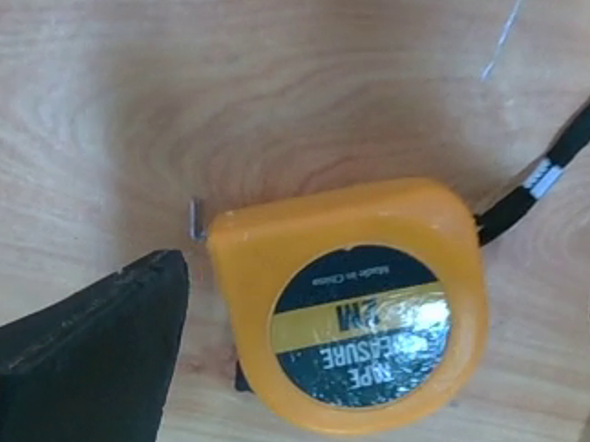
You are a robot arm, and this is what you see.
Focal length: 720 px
From the camera's point of view, how much farther is the point at column 254, row 404 than the orange tape measure seen at column 351, row 326, in mm?
Answer:
29
From the camera's point of view, how much farther is the point at column 483, row 115 than the point at column 119, row 411, in mm?
Answer:
44
From the camera's point of view, how much farther is the point at column 534, row 86 than the point at column 119, row 366, in mm?
Answer:
43
